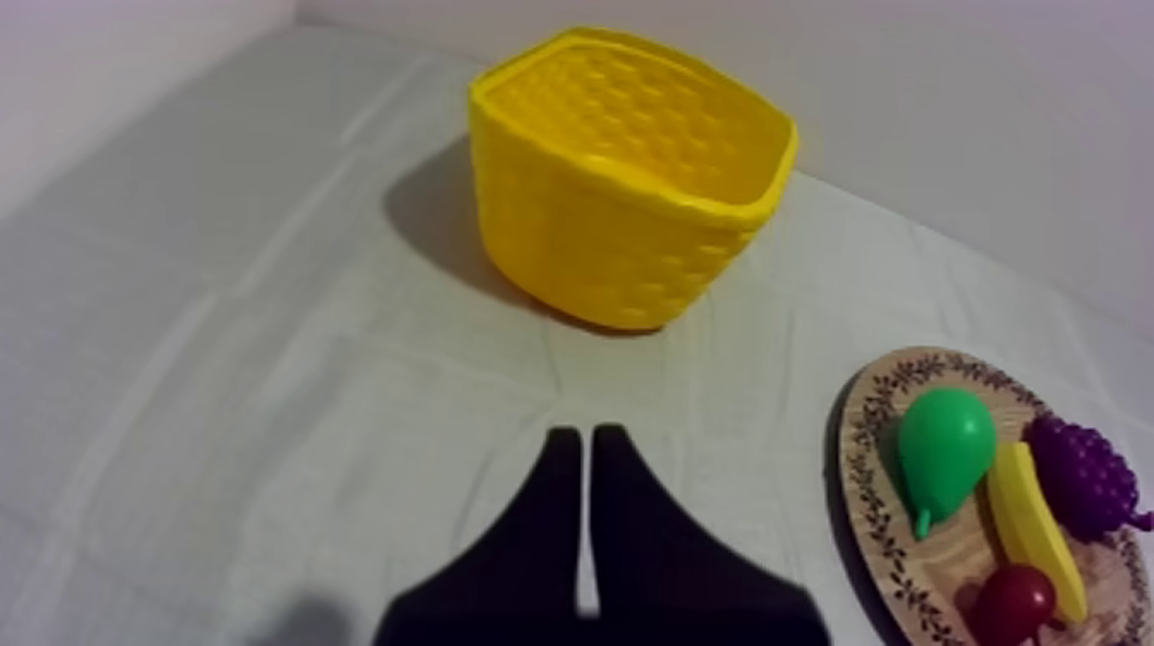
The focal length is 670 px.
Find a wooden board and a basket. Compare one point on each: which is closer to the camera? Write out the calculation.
Wooden board: pixel (931, 572), depth ≈ 34.0 cm
Basket: pixel (634, 153), depth ≈ 55.7 cm
Comparison: 34.0 < 55.7
Closer: wooden board
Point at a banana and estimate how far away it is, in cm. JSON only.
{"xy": [1031, 536], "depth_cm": 34.4}
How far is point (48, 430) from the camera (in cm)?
26.2
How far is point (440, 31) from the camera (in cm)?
65.4
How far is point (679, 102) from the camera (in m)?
0.524
